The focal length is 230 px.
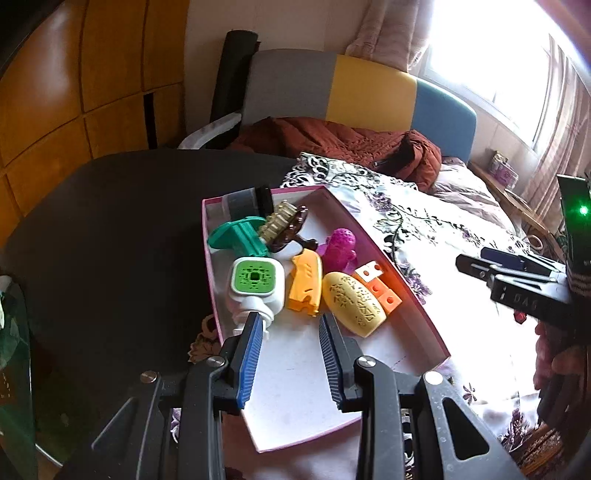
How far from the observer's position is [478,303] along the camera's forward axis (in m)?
0.258

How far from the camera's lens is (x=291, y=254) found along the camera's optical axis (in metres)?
0.275

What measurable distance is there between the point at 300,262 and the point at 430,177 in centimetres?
67.3

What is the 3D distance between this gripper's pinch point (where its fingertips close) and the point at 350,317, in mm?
90

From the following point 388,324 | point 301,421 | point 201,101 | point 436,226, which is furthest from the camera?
point 201,101

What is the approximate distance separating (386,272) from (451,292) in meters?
0.128

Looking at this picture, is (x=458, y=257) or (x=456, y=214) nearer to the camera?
(x=458, y=257)

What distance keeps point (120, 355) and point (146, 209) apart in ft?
0.816

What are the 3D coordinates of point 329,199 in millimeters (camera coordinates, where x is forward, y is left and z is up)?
(338, -60, 89)

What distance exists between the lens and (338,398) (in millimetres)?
68

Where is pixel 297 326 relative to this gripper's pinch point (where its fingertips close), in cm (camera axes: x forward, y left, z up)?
(7.9, -0.7, -3.1)

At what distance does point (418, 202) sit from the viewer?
438mm

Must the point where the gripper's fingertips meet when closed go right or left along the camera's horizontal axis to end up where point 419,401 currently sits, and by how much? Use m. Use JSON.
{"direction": "right", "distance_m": 0.045}

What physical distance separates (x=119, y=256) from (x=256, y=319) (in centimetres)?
26.1

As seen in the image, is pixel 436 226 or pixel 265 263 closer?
pixel 265 263

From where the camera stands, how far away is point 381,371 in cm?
7.0

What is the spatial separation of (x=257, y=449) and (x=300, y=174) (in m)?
0.434

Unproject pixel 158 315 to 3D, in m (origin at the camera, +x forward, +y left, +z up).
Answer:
(0.202, 0.137, -0.060)

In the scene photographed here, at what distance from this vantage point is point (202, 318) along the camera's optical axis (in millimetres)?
208

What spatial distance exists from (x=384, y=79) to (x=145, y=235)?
3.470ft

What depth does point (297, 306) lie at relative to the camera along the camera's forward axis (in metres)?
0.211

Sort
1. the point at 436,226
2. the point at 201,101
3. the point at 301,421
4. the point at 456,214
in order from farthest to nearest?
the point at 201,101
the point at 456,214
the point at 436,226
the point at 301,421

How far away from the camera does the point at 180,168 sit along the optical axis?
1.396 ft

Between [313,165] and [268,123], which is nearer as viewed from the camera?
[313,165]

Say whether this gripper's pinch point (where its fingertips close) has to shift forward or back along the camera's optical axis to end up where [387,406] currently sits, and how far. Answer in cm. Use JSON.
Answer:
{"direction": "back", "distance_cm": 7.8}

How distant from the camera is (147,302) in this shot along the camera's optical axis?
20.9cm

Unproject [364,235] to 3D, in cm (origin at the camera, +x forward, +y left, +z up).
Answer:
(27.7, -9.3, 2.9)
